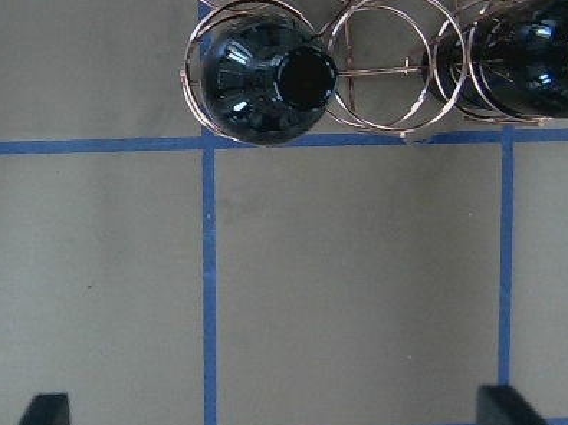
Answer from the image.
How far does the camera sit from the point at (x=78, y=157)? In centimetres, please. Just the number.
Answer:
49.3
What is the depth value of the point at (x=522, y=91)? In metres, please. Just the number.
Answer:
0.384
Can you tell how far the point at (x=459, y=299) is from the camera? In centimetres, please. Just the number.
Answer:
55.6
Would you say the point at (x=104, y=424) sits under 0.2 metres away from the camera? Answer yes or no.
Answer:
No
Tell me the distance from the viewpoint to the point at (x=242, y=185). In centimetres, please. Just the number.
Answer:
51.6
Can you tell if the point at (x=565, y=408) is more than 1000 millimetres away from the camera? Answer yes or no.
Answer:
No
